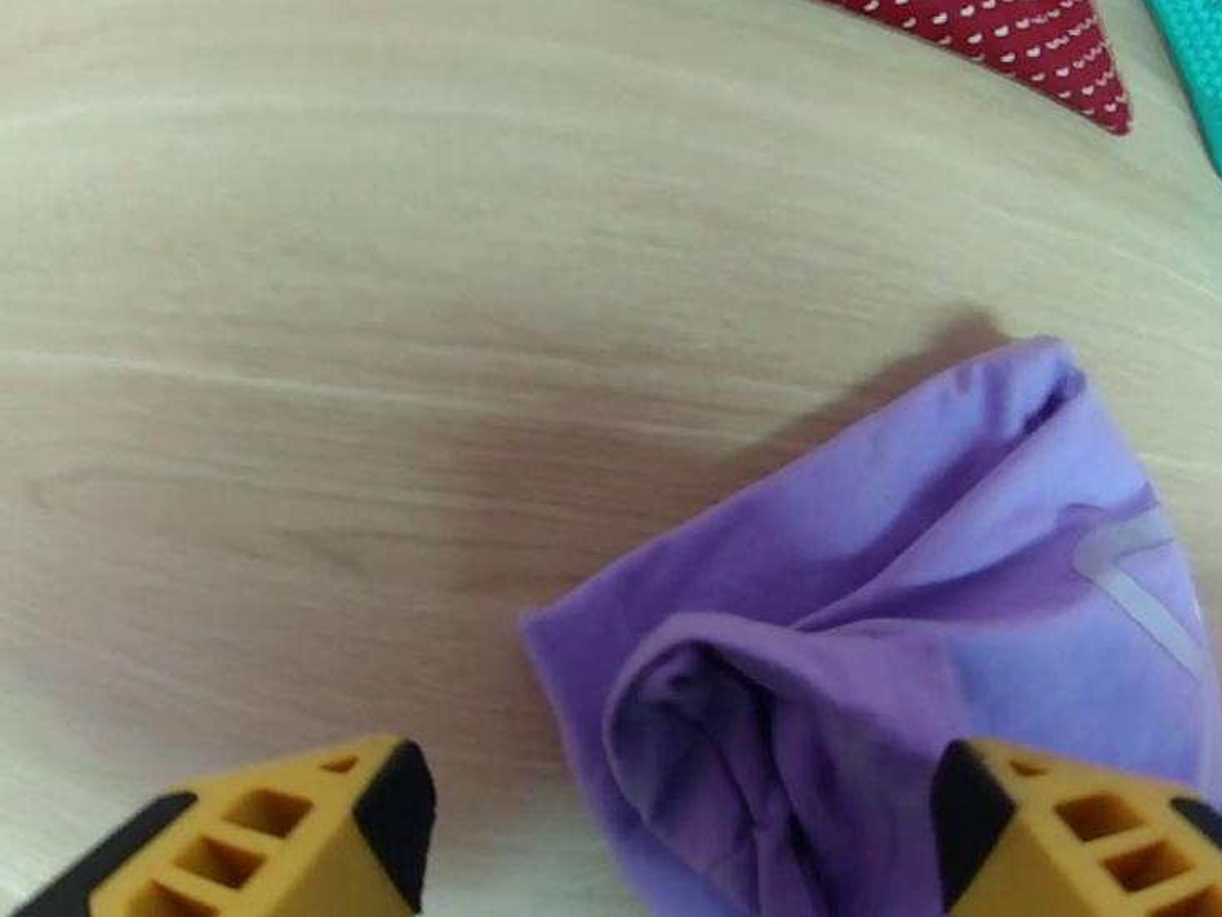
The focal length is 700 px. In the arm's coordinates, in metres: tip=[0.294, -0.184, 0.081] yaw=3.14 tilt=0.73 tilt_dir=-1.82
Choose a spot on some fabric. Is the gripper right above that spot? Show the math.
Fabric: at (966, 569)
Where the gripper would land: (632, 723)
Error right in the picture ≈ 0.082 m
Error up in the picture ≈ 0.032 m
Picture right, in the arm's axes = (cos(yaw), sin(yaw)) = (cos(3.14), sin(3.14)) = (-1.000, 0.002)
Picture up, in the arm's axes = (-sin(yaw), cos(yaw)) = (-0.002, -1.000)
Move = error right · picture right + error up · picture up = 0.082 · (-1.000, 0.002) + 0.032 · (-0.002, -1.000) = (-0.082, -0.032) m
Goal = tip + move = (0.294, -0.184) + (-0.082, -0.032) = (0.212, -0.216) m
Distance to move = √((-0.082)² + (-0.032)²) = 0.088 m
Lined up (within 0.02 m)? 0.088 ≥ 0.02, so no
